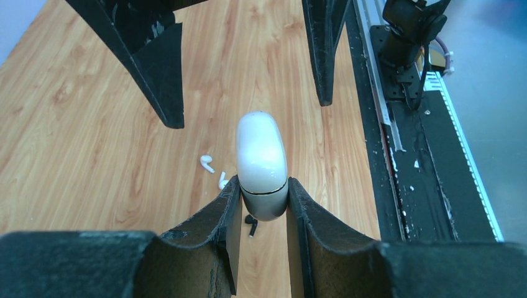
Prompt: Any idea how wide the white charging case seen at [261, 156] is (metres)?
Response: I'd say 0.021 m.

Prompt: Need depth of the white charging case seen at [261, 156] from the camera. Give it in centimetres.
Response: Looks like 11.2 cm.

